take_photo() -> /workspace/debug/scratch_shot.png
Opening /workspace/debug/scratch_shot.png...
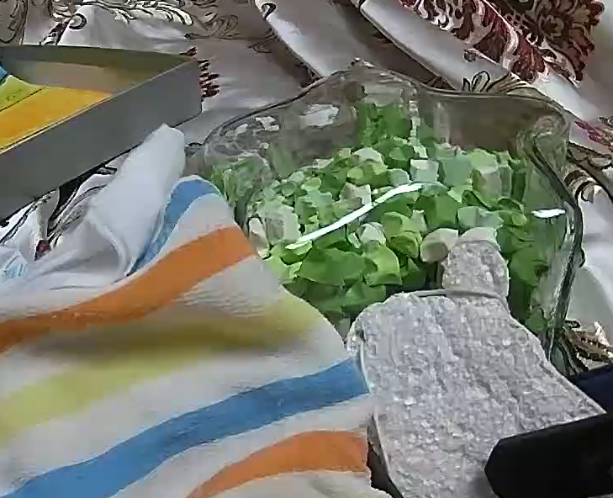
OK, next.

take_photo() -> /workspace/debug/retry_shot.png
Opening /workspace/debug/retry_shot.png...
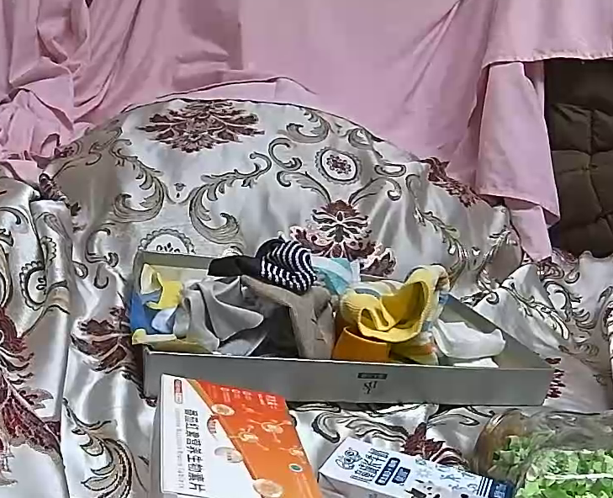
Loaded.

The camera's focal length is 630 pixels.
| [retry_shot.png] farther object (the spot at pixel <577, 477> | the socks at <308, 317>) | The socks at <308, 317>. |
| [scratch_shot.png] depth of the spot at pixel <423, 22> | 39.6 cm. |
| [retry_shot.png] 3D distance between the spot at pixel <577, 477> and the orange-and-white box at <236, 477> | 20.5 cm. |
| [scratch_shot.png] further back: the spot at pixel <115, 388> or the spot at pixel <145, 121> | The spot at pixel <145, 121>. |
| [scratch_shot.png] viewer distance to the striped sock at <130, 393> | 16.0 cm. |
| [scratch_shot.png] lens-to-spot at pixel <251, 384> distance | 16.1 cm. |
